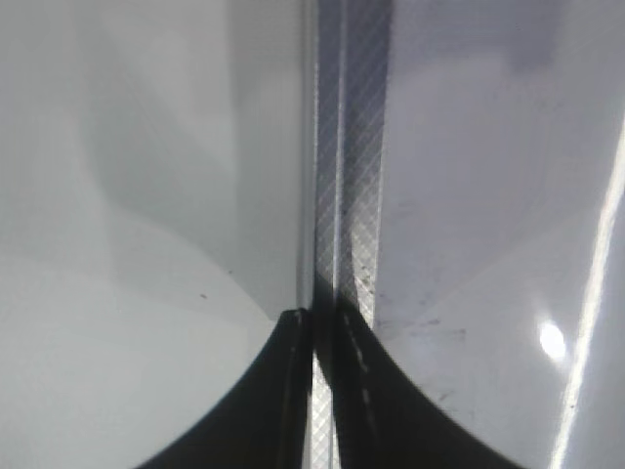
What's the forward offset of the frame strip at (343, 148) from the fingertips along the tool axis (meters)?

I'd say 0.010 meters.

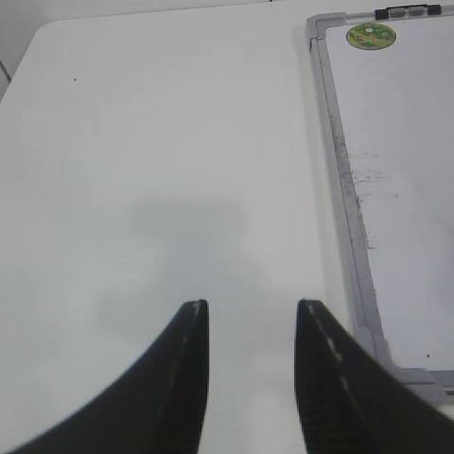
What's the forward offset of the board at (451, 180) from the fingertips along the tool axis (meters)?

I'd say 0.286 meters.

